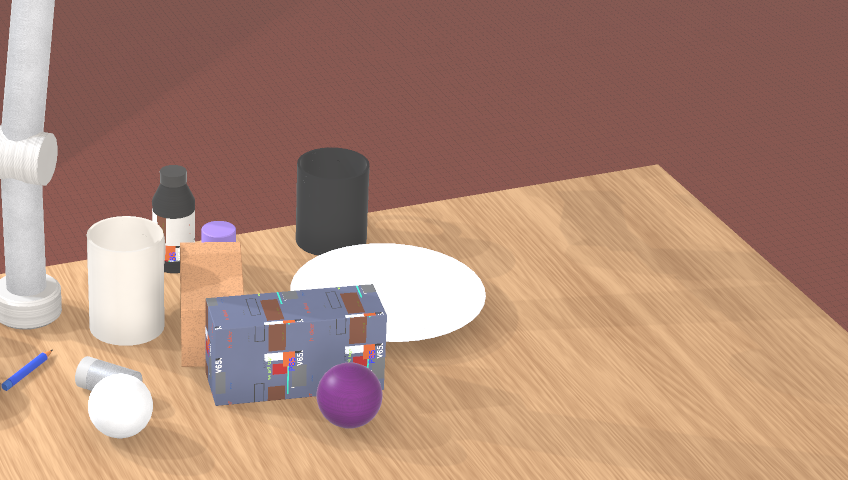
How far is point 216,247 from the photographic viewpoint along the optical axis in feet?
7.995

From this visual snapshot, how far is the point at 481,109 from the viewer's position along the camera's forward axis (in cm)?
463.7

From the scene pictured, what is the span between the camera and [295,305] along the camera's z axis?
2295mm

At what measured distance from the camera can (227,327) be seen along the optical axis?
2250 mm

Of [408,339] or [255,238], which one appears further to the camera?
[255,238]

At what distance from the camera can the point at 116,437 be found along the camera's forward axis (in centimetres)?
221.5

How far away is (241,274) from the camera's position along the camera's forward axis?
7.834 feet

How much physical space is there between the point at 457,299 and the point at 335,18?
260.9cm

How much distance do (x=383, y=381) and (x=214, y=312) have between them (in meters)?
0.193

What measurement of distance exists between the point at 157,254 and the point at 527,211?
0.530 metres

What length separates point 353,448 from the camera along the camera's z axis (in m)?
2.234

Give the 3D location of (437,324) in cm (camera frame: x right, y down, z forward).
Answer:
(1.5, 9.2, 243.8)

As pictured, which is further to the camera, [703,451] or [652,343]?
[652,343]

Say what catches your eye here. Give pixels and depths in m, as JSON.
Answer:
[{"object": "box", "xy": [290, 341], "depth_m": 2.274}]

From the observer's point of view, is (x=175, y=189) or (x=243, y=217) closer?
(x=175, y=189)

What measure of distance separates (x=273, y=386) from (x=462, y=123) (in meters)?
2.324

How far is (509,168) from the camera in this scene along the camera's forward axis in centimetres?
440.6

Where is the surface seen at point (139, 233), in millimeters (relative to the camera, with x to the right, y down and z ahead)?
(-306, -7, 2405)
